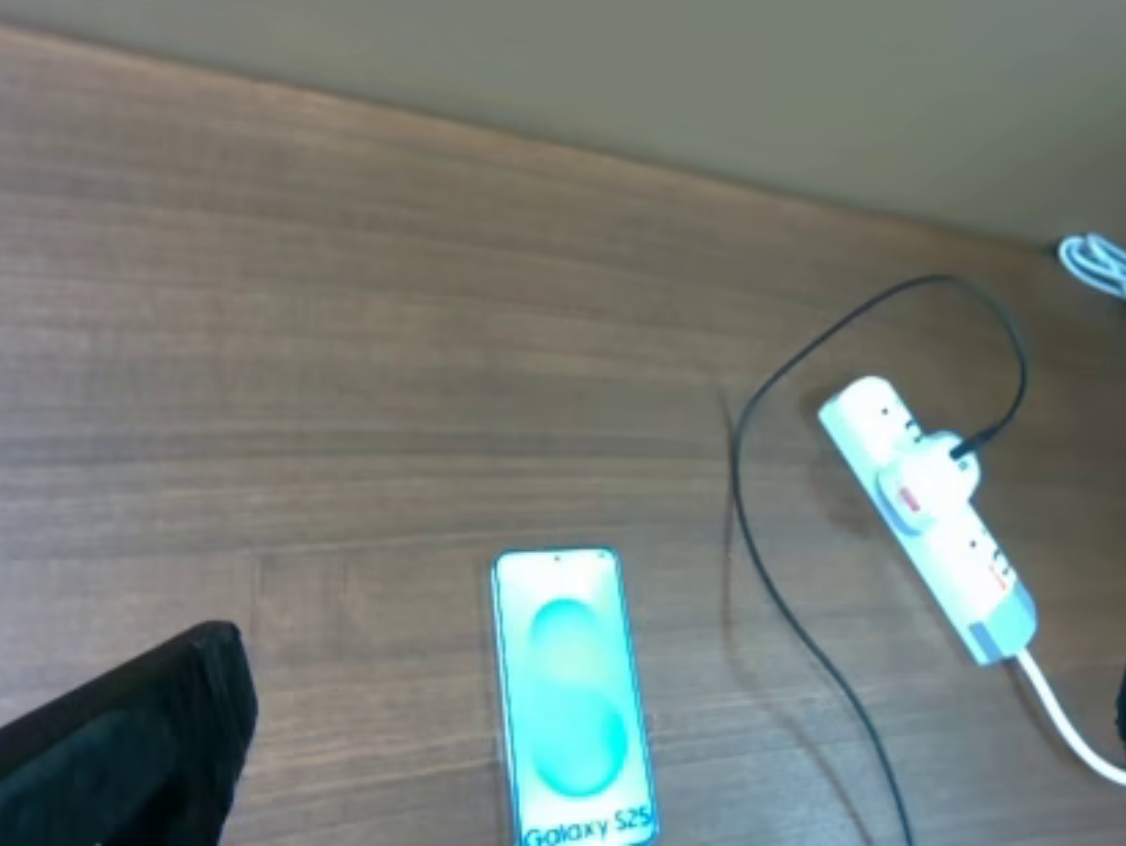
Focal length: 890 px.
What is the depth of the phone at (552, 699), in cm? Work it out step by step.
Actual size ≈ 7.2 cm
Edge pixels: (502, 704), (641, 693)
Size in the image = √((641 - 502)² + (704 - 693)²) = 139 px
Distance = focal length · actual size / size in the image = 890 · 7.2 / 139 = 46.1 cm
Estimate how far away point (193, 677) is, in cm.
8.5
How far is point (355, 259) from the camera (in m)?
0.501
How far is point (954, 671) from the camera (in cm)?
58.0
